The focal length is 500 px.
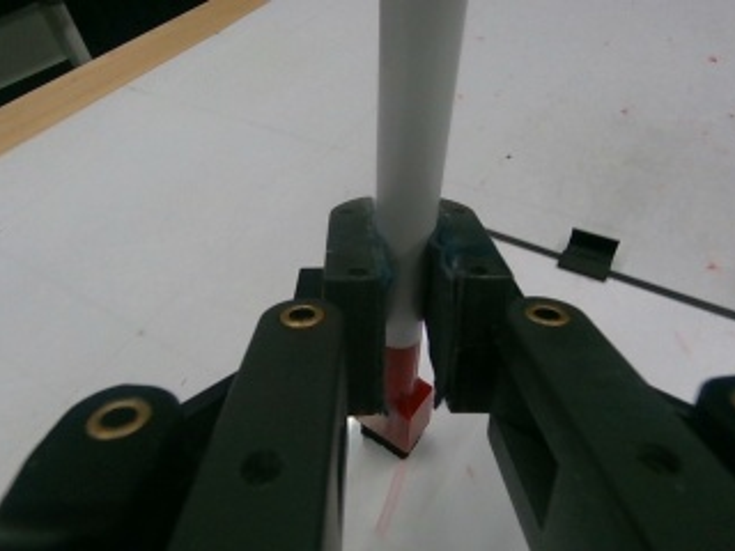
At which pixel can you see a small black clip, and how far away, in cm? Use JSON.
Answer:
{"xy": [584, 255], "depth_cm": 17.2}

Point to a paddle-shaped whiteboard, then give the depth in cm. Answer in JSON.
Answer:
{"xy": [669, 329], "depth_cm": 15.0}

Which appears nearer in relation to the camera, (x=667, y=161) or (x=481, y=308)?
(x=481, y=308)

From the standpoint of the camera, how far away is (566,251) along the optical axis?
17.3cm

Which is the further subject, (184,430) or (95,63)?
(95,63)

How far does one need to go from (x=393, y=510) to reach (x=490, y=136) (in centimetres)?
17.4

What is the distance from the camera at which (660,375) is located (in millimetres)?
140

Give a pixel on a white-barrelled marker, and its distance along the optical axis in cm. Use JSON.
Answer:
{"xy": [414, 127], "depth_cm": 8.1}

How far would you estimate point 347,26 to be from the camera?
0.333 m

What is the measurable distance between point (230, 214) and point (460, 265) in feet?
0.486

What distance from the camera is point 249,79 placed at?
0.959ft

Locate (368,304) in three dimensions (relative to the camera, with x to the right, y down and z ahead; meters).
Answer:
(0.000, 0.005, 0.080)

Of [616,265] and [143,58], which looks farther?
[143,58]

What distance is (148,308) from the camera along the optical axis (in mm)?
178

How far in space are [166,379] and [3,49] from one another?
1.636 m

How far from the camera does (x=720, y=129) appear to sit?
0.223m

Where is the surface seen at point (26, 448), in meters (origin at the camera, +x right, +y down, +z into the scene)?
(-0.099, 0.051, 0.145)

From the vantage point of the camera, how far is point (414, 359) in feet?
0.338

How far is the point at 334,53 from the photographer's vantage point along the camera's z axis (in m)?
0.306

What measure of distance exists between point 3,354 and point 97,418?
0.144m
